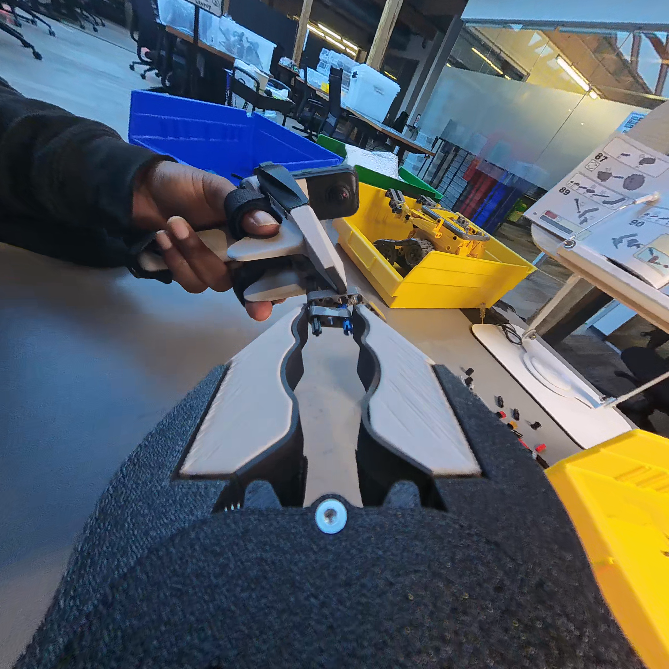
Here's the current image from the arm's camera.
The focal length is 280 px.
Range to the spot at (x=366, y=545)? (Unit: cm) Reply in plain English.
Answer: Along the camera's viewing axis, the spot at (x=366, y=545) is 4.8 cm out.
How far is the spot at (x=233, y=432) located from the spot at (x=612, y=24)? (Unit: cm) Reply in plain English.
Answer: In the real scene, the spot at (x=233, y=432) and the spot at (x=612, y=24) are separated by 529.1 cm, point to point.
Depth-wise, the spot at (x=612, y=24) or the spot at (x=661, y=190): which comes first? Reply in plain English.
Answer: Depth-wise, of the spot at (x=612, y=24) and the spot at (x=661, y=190), the nearer is the spot at (x=661, y=190).
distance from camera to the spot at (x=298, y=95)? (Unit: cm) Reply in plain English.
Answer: Seen from the camera, the spot at (x=298, y=95) lies at a depth of 470.0 cm.
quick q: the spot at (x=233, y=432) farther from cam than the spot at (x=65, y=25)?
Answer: No
